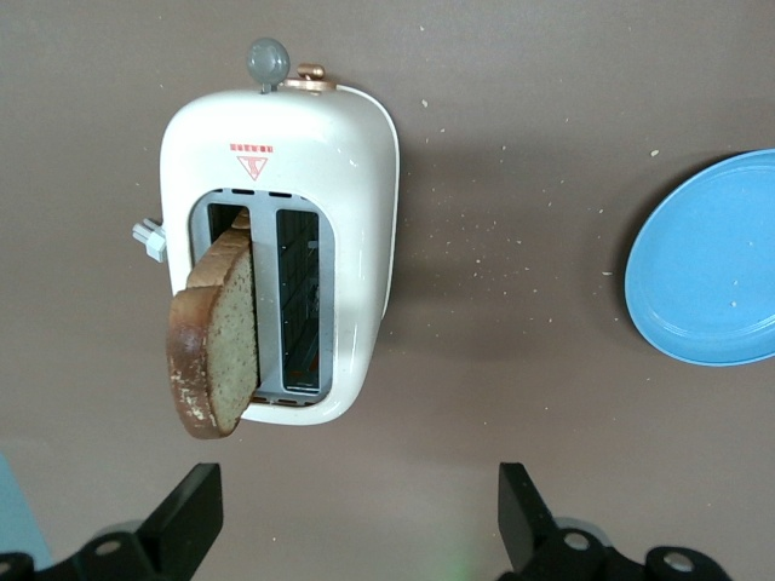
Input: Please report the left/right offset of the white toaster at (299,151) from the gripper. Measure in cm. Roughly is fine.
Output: 4 left
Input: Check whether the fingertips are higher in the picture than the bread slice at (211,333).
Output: no
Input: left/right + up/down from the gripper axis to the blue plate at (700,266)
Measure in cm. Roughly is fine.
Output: 29 right, 7 up
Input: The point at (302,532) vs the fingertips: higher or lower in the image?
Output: lower
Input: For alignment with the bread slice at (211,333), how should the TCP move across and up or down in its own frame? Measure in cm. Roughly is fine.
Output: 8 left, 4 up
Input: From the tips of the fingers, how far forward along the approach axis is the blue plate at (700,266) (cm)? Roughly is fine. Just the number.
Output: 26
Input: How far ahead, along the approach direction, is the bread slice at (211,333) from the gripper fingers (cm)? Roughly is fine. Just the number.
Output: 7
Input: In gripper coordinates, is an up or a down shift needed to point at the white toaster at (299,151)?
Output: up
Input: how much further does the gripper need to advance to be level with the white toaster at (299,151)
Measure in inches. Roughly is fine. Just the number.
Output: 4
